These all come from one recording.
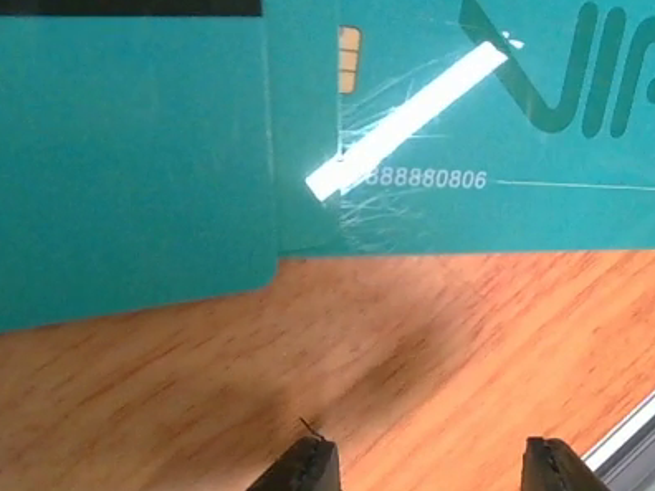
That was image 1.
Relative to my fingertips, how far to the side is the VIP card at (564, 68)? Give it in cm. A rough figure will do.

2cm right

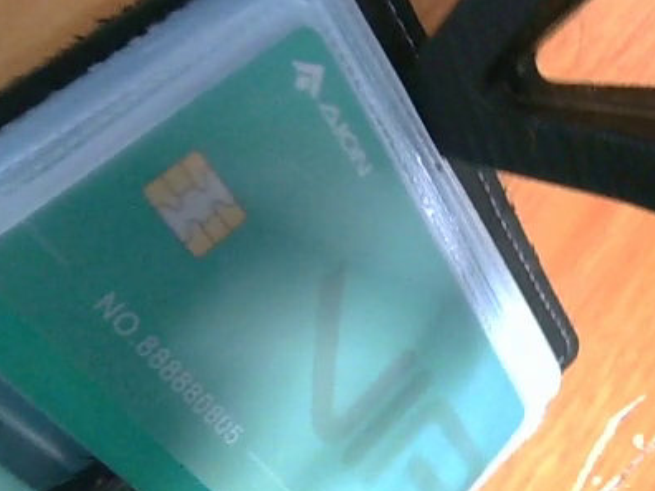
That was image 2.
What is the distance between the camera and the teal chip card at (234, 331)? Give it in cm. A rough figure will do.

9cm

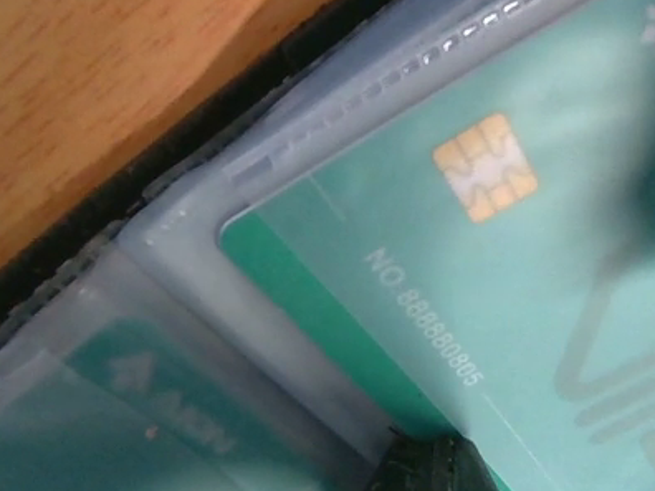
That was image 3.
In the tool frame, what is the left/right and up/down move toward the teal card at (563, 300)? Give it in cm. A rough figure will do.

2cm right, 3cm up

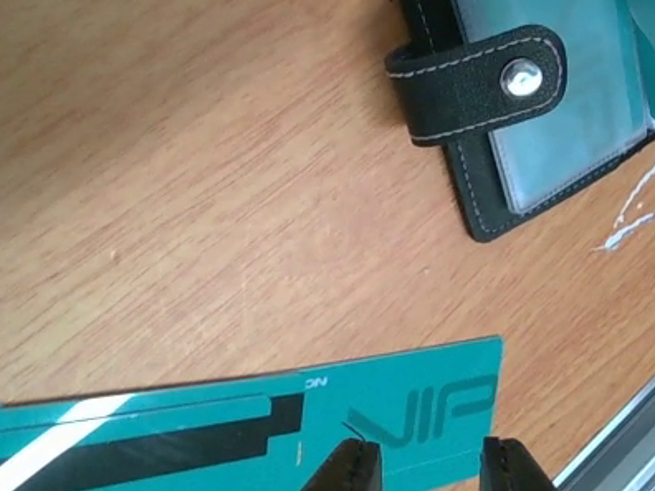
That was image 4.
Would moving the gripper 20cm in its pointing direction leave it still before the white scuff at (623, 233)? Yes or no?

no

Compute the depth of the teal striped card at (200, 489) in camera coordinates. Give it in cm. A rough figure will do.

17cm

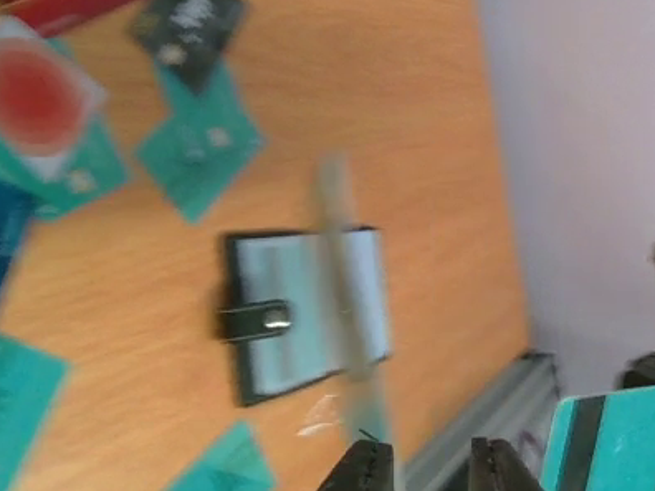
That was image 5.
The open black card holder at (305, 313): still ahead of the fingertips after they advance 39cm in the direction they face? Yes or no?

no

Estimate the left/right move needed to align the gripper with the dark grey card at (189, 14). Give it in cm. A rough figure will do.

15cm left

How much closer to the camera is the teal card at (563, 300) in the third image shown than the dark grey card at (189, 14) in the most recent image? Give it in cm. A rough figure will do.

30cm

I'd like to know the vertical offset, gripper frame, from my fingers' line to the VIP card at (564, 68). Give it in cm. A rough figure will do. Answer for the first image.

5cm up

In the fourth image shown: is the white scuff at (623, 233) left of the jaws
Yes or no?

no

